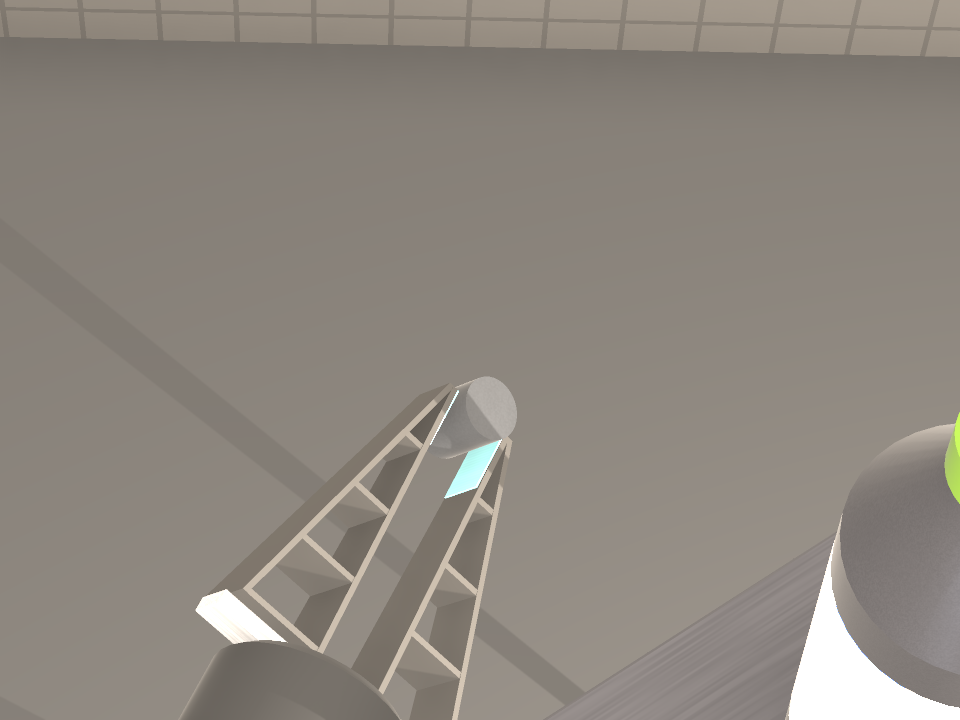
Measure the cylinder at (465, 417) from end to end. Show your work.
Real span ~ 2.5 cm
Edges: (440, 427), (513, 400)
Span in the image = sqrt((513 - 440)**2 + (427 - 400)**2) = 78 px
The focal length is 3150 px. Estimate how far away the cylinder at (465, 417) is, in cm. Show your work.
Distance from the camera = focal length * real span / span in the image = 3150 * 2.5 / 78 = 101.0 cm
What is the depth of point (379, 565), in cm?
111.4
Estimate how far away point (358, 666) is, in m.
0.972
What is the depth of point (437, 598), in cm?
99.7
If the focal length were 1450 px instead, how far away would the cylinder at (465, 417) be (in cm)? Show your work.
Distance from the camera = focal length * real span / span in the image = 1450 * 2.5 / 78 = 46.5 cm
